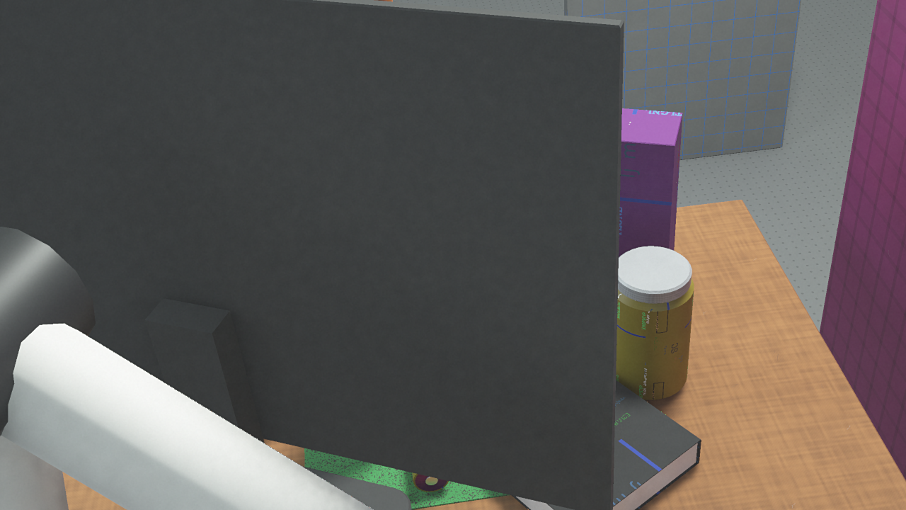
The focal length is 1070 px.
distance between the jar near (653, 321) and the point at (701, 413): 0.117 metres
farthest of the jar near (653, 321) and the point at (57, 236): the jar near (653, 321)
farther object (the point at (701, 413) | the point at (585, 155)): the point at (701, 413)
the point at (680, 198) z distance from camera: 2.433 metres
